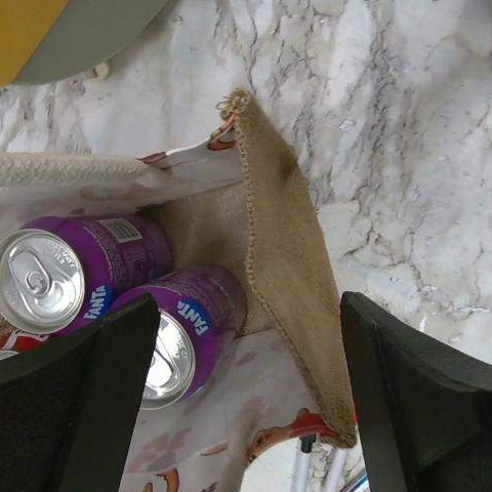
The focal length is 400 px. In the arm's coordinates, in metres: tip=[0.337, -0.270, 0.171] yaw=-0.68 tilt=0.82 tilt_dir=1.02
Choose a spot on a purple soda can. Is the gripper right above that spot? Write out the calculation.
Purple soda can: at (57, 272)
Going straight down, the gripper lands at: (285, 262)
Error right in the image ~ -0.103 m
Error up in the image ~ 0.005 m (measured in the arm's xy plane; from this camera angle, the point appears below the landing spot)
Image right, in the arm's axes = (cos(yaw), sin(yaw)) = (cos(-0.68), sin(-0.68)) = (0.778, -0.629)
Image up, in the arm's axes = (-sin(yaw), cos(yaw)) = (0.629, 0.778)
Move = error right * image right + error up * image up = -0.103 * (0.778, -0.629) + 0.005 * (0.629, 0.778) = (-0.077, 0.069) m
Target = tip + move = (0.337, -0.270) + (-0.077, 0.069) = (0.260, -0.201) m
Length of the move = sqrt((-0.077)**2 + 0.069**2) = 0.103 m
Lined up (within 0.02 m)? 0.103 >= 0.02, so no
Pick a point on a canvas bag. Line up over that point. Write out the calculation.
Canvas bag: at (236, 209)
Going straight down, the gripper lands at: (285, 262)
Error right in the image ~ -0.036 m
Error up in the image ~ 0.039 m
Image right, in the arm's axes = (cos(yaw), sin(yaw)) = (cos(-0.68), sin(-0.68)) = (0.778, -0.629)
Image up, in the arm's axes = (-sin(yaw), cos(yaw)) = (0.629, 0.778)
Move = error right * image right + error up * image up = -0.036 * (0.778, -0.629) + 0.039 * (0.629, 0.778) = (-0.003, 0.053) m
Target = tip + move = (0.337, -0.270) + (-0.003, 0.053) = (0.334, -0.217) m
Length of the move = sqrt((-0.003)**2 + 0.053**2) = 0.053 m
Lined up to begin with (within 0.02 m)? 0.053 >= 0.02, so no
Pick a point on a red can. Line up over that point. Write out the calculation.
Red can: at (16, 340)
Going straight down, the gripper lands at: (285, 262)
Error right in the image ~ -0.135 m
Error up in the image ~ -0.033 m
Image right, in the arm's axes = (cos(yaw), sin(yaw)) = (cos(-0.68), sin(-0.68)) = (0.778, -0.629)
Image up, in the arm's axes = (-sin(yaw), cos(yaw)) = (0.629, 0.778)
Move = error right * image right + error up * image up = -0.135 * (0.778, -0.629) + (-0.033) * (0.629, 0.778) = (-0.126, 0.059) m
Target = tip + move = (0.337, -0.270) + (-0.126, 0.059) = (0.211, -0.211) m
Length of the move = sqrt((-0.126)**2 + 0.059**2) = 0.139 m
Lined up to begin with (within 0.02 m)? 0.139 >= 0.02, so no
